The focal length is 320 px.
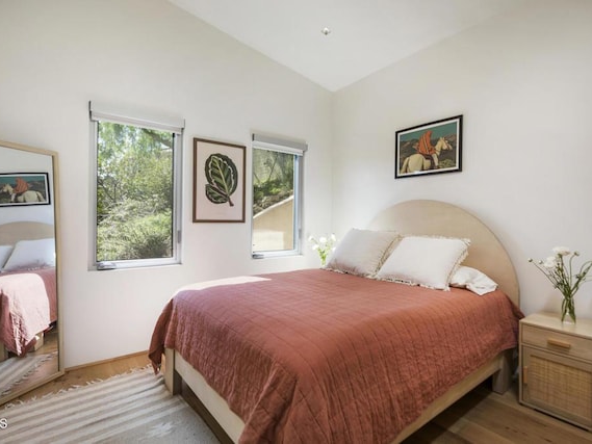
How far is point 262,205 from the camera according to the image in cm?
354

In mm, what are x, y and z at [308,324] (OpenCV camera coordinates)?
(52, 433, 1328)

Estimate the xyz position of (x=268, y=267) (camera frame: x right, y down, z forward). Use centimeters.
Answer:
(-30, 51, 350)

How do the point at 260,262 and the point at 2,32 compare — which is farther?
the point at 260,262

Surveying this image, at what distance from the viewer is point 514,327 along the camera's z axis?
2162 mm

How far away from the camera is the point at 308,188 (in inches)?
150

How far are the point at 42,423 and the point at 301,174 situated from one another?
3054 millimetres

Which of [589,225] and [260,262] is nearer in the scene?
[589,225]

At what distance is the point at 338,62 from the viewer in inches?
133

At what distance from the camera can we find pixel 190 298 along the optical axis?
1895mm

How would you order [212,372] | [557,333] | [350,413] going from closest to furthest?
[350,413] → [212,372] → [557,333]

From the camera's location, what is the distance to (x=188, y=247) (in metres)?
2.93

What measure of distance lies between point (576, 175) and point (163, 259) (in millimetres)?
3239

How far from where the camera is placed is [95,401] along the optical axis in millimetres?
1966

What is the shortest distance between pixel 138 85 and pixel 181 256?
4.94ft

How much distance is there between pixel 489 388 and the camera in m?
2.19

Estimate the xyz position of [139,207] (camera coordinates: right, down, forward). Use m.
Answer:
(-1.37, -0.13, 2.77)

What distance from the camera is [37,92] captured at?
2.25m

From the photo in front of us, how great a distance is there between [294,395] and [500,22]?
119 inches

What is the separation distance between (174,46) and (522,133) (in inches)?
117

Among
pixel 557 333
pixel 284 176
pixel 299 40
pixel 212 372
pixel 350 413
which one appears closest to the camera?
pixel 350 413

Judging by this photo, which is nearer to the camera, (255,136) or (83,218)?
(83,218)

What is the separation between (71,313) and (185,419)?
131 centimetres
